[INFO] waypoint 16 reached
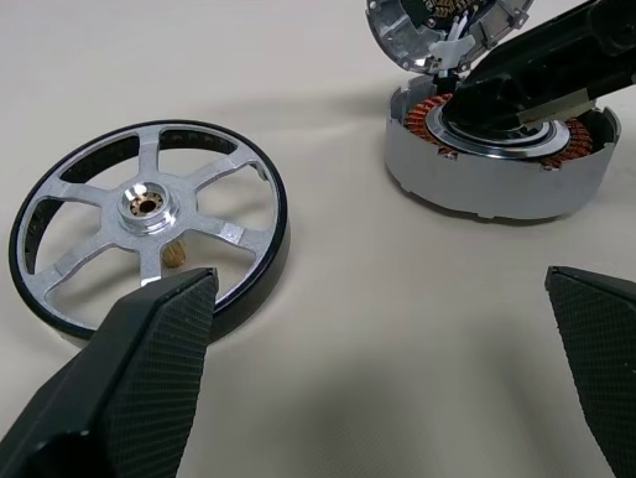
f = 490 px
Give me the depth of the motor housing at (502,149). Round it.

18 cm

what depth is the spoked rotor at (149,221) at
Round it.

15 cm

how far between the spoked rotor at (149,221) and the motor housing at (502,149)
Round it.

13 cm

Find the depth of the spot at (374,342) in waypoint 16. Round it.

14 cm

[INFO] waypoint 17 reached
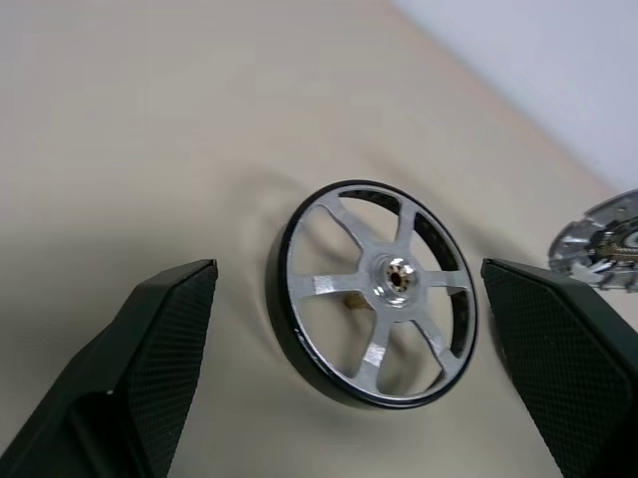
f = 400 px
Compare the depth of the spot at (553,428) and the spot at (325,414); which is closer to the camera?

the spot at (553,428)

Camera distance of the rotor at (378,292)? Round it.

13 cm

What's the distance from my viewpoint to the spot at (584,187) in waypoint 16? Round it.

18 cm

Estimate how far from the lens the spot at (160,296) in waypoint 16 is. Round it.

8 cm

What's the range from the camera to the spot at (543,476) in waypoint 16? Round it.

11 cm

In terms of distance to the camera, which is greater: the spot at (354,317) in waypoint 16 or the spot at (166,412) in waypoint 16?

the spot at (354,317) in waypoint 16

